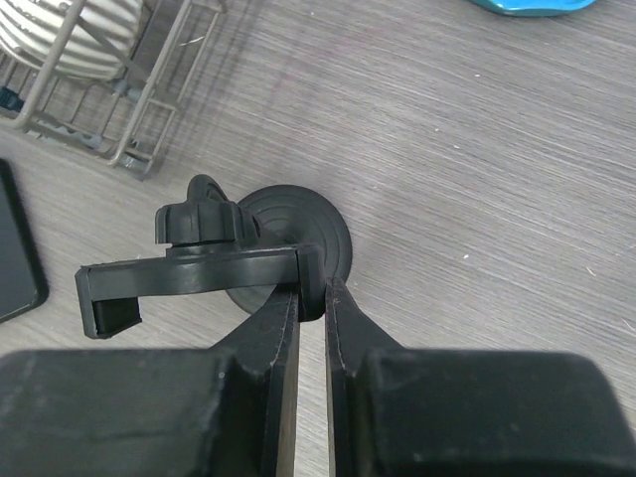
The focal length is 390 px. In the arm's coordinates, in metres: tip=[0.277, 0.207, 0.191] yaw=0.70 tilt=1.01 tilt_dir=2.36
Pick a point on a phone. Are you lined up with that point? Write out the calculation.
Phone: pixel (23, 280)
Spot straight below the gripper: (312, 285)
Gap right in the picture ≈ -0.281 m
Gap up in the picture ≈ 0.002 m
Picture right, in the arm's axes = (cos(yaw), sin(yaw)) = (cos(0.70), sin(0.70)) = (0.765, 0.644)
Picture up, in the arm's axes = (-sin(yaw), cos(yaw)) = (-0.644, 0.765)
Move = gap right · picture right + gap up · picture up = -0.281 · (0.765, 0.644) + 0.002 · (-0.644, 0.765) = (-0.216, -0.179) m
Target = tip + move = (0.277, 0.207) + (-0.216, -0.179) = (0.061, 0.028) m
Length of the move = √((-0.216)² + (-0.179)²) = 0.281 m
Lined up (within 0.02 m)? 0.281 ≥ 0.02, so no
